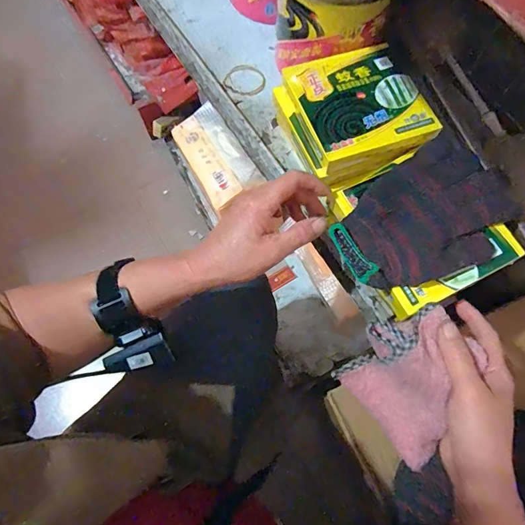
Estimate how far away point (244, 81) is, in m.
0.553
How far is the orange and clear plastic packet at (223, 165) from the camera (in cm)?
67.7
